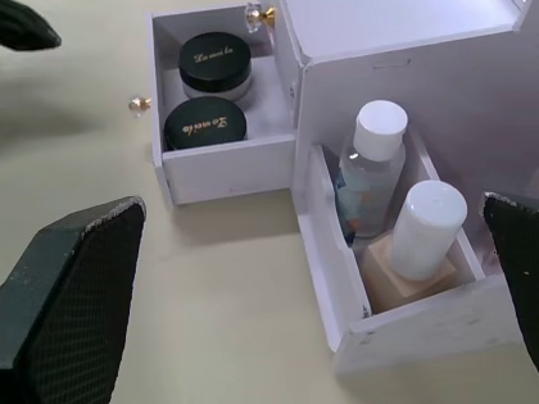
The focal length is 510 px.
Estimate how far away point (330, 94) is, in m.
0.283
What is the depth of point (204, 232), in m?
0.339
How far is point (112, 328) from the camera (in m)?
0.081
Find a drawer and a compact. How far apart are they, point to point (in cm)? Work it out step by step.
Drawer: at (257, 163), depth: about 33.5 cm
Compact: at (216, 59), depth: about 38.4 cm
Gap in the image plane: about 8.6 cm
Depth gap = 38.4 - 33.5 = 4.9 cm
Total distance = sqrt(gap in the image plane^2 + depth gap^2) = sqrt(8.6^2 + 4.9^2) = 9.9 cm
